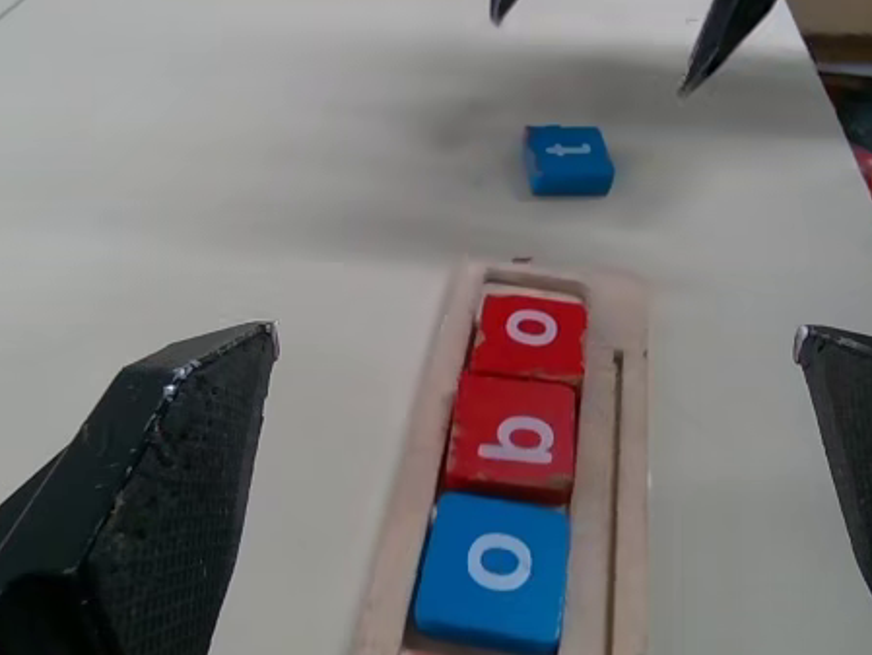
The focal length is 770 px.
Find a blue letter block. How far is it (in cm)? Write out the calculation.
Position in the image: (492, 589)
Endpoints: (483, 645), (507, 501)
Size in pixels = √((507 − 483)² + (645 − 501)²) = 146 px
Physical size ≈ 3.3 cm
Depth = focal length × physical size ÷ size in pixels = 770 × 3.3 ÷ 146 = 17.4 cm
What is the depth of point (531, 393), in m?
0.204
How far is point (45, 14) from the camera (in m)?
0.360
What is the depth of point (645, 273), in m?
0.255
